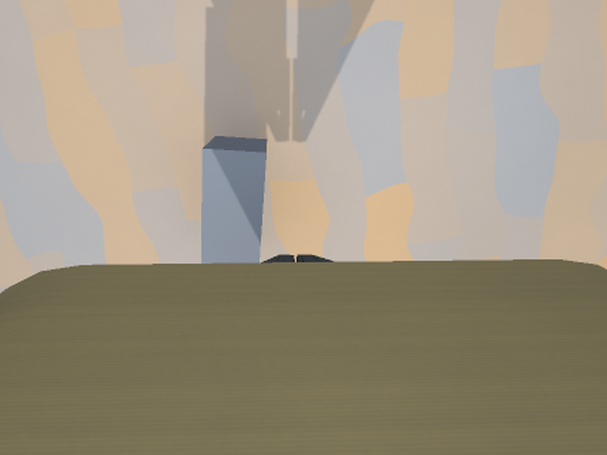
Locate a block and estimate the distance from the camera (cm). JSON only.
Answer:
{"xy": [233, 199], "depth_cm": 10.6}

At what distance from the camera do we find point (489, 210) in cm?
14.6

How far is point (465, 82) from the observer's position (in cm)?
12.6

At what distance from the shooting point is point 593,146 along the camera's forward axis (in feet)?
0.459

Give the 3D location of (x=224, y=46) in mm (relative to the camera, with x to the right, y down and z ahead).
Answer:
(-27, -62, 113)

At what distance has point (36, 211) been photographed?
12.8 centimetres

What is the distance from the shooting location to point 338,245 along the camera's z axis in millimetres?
146

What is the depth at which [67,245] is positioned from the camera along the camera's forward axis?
0.134m

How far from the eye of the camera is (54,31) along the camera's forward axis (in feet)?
0.344

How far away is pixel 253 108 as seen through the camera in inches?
4.78
